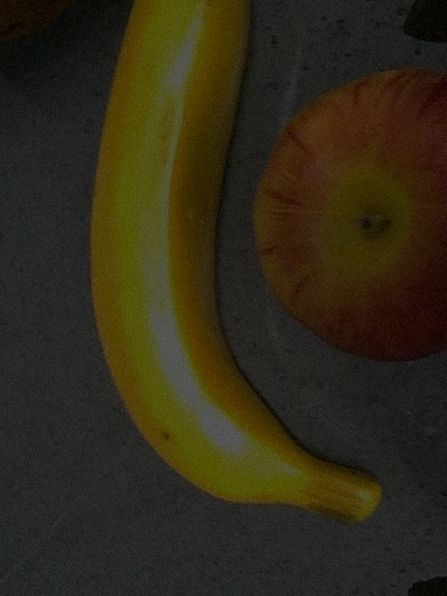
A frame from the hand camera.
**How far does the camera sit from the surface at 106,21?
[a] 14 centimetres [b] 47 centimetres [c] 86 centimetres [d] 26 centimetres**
[d] 26 centimetres

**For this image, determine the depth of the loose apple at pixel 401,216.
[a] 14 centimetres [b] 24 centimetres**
[a] 14 centimetres

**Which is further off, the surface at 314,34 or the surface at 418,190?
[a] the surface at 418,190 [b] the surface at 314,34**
[b] the surface at 314,34

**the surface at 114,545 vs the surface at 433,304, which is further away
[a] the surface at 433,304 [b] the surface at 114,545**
[b] the surface at 114,545

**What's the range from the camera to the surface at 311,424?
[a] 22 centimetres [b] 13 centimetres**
[a] 22 centimetres

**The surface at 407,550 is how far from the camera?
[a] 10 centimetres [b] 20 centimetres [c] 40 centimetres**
[b] 20 centimetres

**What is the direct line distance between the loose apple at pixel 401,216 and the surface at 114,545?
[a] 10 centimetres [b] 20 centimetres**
[b] 20 centimetres

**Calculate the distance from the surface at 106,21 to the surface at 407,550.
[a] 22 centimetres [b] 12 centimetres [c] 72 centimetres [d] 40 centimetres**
[a] 22 centimetres

